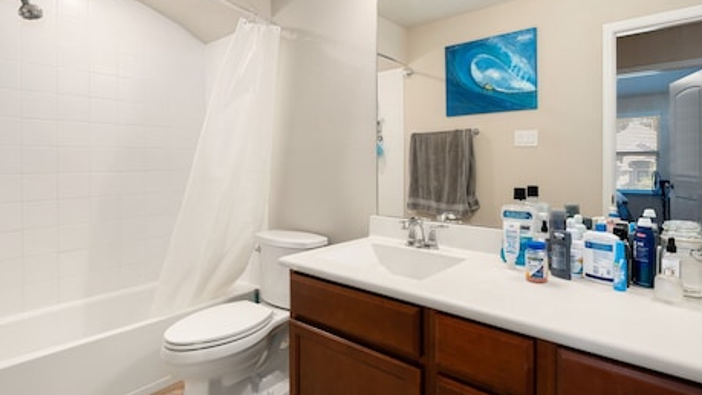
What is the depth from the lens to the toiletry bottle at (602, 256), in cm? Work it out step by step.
Opposite edges: (602, 231), (602, 281)
Physical size across the line of sight ≈ 14.6 cm
Size in pixels = 281 - 231 = 50 px
Focal length ≈ 370 px
Distance = focal length * physical size / size in pixels = 370 * 14.6 / 50 = 108.0 cm
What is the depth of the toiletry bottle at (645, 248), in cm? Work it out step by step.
Opposite edges: (644, 217), (644, 287)
Physical size across the line of sight ≈ 19.9 cm
Size in pixels = 287 - 217 = 70 px
Distance = focal length * physical size / size in pixels = 370 * 19.9 / 70 = 105.2 cm
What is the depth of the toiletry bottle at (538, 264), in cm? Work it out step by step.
Opposite edges: (536, 239), (536, 283)
Physical size across the line of sight ≈ 13.2 cm
Size in pixels = 283 - 239 = 44 px
Distance = focal length * physical size / size in pixels = 370 * 13.2 / 44 = 111.0 cm
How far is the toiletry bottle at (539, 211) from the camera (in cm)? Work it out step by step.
Opposite edges: (534, 184), (544, 238)
Physical size across the line of sight ≈ 19.8 cm
Size in pixels = sqrt((544 - 534)^2 + (238 - 184)^2) = 55 px
Distance = focal length * physical size / size in pixels = 370 * 19.8 / 55 = 133.2 cm
